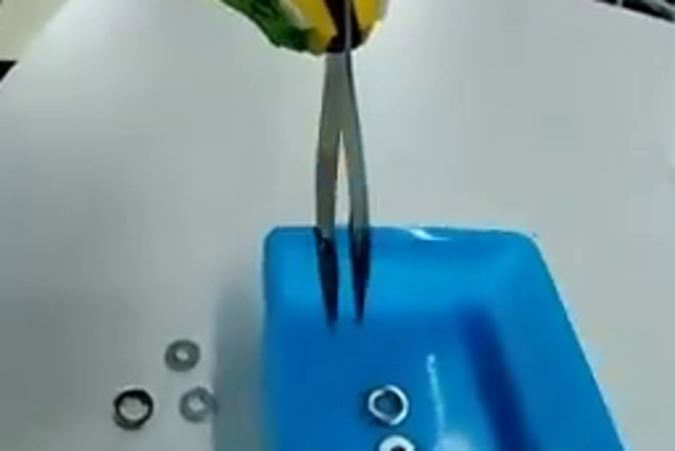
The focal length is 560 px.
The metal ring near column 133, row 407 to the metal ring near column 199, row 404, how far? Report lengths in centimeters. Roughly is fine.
3 cm
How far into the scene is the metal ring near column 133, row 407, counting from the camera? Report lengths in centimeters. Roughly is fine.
21 cm
